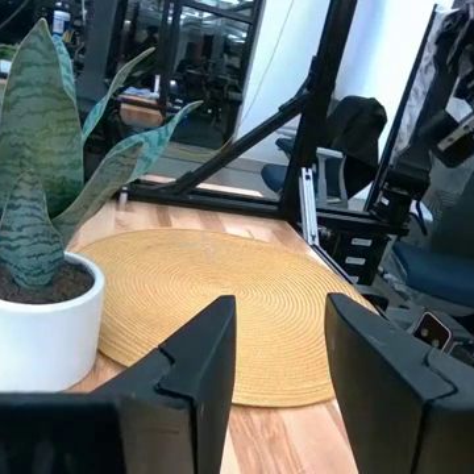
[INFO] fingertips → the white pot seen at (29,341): 237 millimetres
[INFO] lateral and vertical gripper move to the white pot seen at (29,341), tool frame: 155 millimetres to the left, 104 millimetres down
